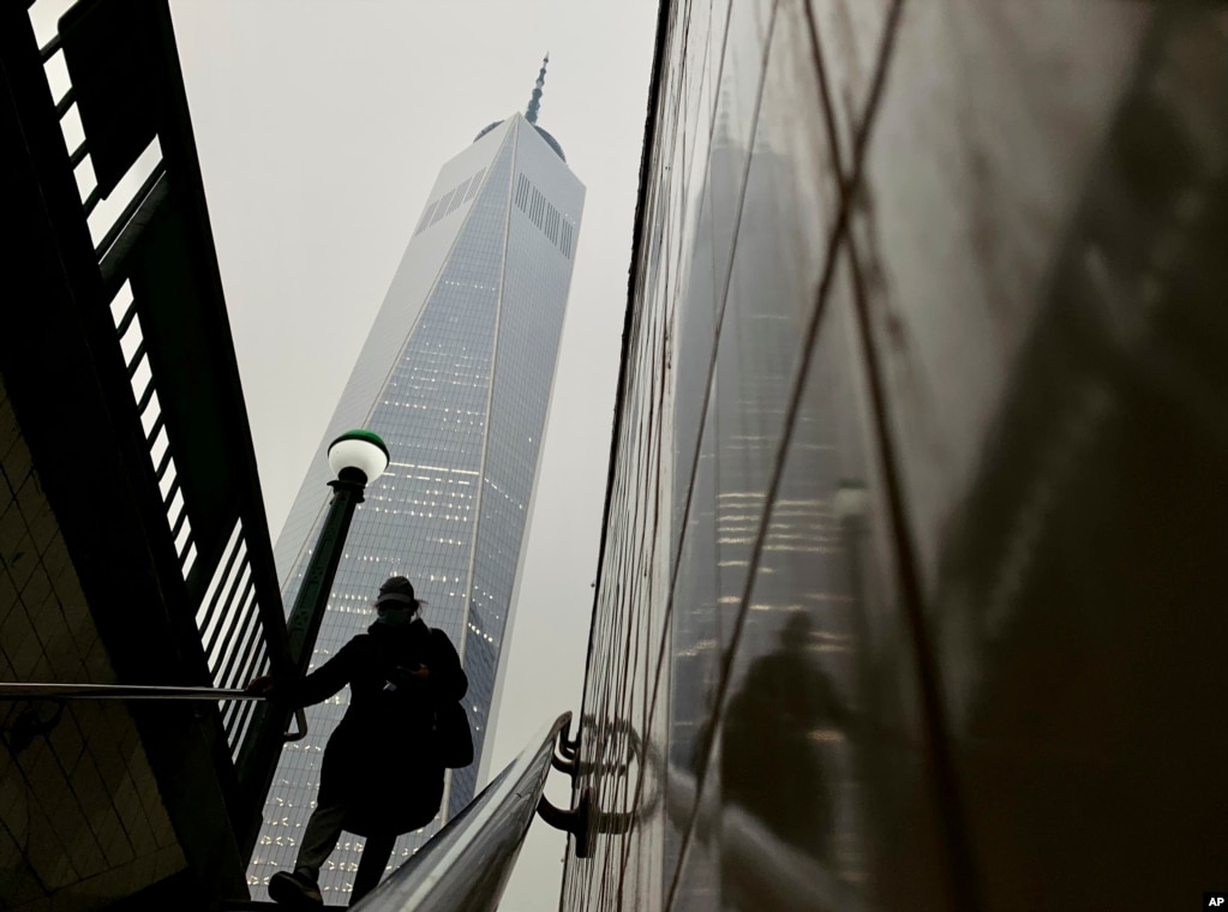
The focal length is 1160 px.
- distance from camera to the dark coat?
[1] 6.86 m
[2] 3.47 m
[3] 4.88 m
- [3] 4.88 m
